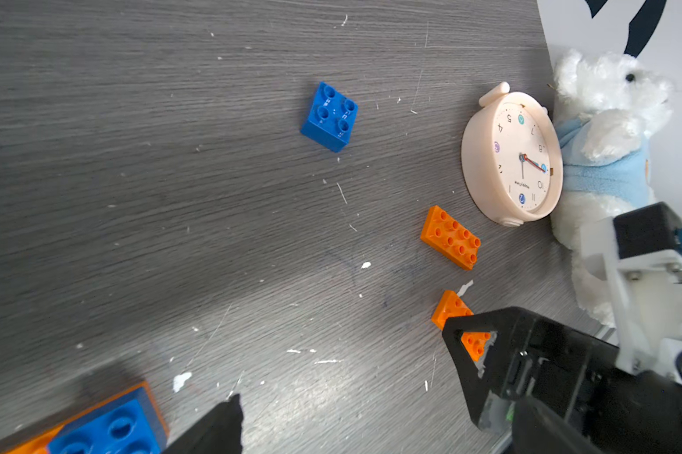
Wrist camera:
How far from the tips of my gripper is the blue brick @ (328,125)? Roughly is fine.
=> 0.18 metres
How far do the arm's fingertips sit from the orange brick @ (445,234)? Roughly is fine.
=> 0.20 metres
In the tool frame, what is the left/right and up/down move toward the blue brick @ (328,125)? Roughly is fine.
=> 0.03 metres to the left, 0.07 metres up
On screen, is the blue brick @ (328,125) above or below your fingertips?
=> above
